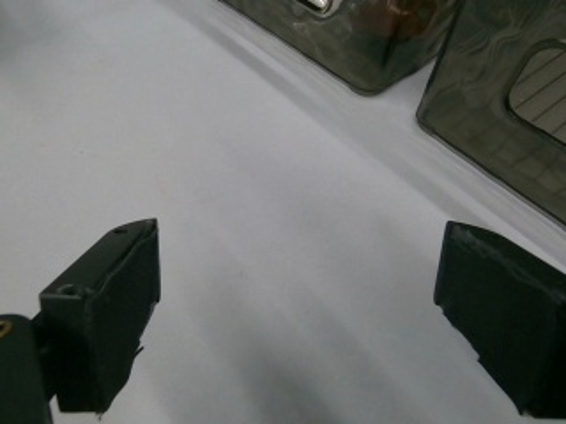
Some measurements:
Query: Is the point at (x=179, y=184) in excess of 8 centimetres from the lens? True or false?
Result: true
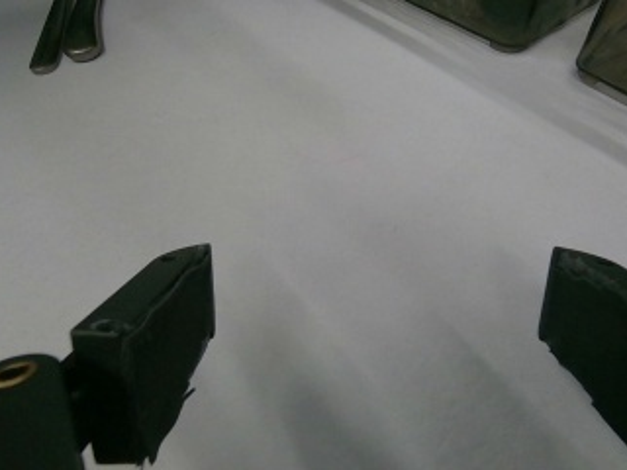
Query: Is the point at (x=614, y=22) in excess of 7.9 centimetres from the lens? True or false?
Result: true
